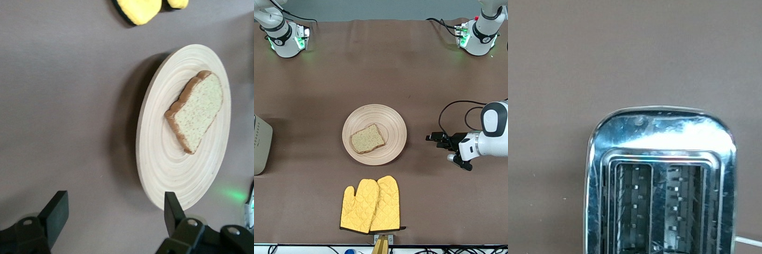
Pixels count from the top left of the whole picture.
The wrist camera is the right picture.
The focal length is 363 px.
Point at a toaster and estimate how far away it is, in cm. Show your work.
Position in the image: (661, 226)
Endpoints: (584, 226), (734, 226)
Size in the image = 734 - 584 = 150 px
Real size: about 15.1 cm
Distance = focal length * real size / size in the image = 363 * 15.1 / 150 = 36.5 cm
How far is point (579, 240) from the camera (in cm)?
56.1
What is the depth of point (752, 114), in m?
0.512
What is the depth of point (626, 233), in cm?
43.8
